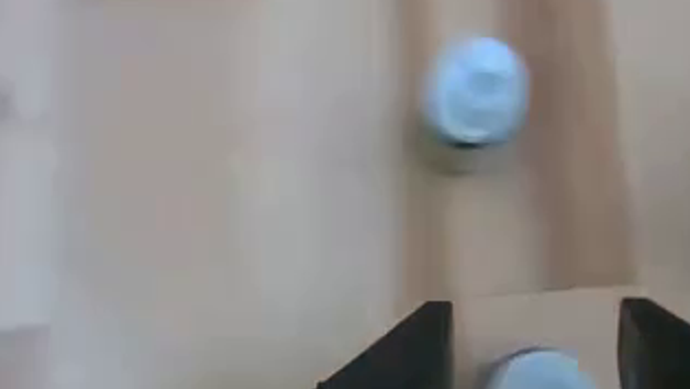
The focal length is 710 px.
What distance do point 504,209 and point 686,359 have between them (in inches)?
3.52

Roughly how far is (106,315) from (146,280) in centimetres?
1.1

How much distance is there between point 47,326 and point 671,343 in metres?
0.131

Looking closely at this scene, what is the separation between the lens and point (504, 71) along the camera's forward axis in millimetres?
124

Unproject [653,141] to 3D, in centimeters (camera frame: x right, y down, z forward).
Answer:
(7.6, -1.3, 16.5)

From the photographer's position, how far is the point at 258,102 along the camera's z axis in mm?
171

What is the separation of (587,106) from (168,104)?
9.8cm

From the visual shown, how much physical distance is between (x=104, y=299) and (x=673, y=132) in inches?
5.39

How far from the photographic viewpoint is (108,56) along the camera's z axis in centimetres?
17.5

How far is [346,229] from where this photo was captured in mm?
164

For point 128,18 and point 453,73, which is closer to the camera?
point 453,73

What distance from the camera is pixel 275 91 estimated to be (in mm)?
171

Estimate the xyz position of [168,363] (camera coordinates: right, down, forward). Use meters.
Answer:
(-0.037, 0.036, 0.160)

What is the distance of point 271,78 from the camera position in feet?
0.565

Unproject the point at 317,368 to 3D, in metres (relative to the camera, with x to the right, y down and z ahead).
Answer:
(-0.005, 0.038, 0.158)

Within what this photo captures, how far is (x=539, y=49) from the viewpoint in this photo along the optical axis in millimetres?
171

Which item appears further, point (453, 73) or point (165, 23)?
point (165, 23)

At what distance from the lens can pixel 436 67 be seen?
0.562 ft

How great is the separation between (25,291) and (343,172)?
7.2 cm

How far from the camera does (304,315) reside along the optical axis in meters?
0.161

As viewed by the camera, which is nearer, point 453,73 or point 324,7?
point 453,73
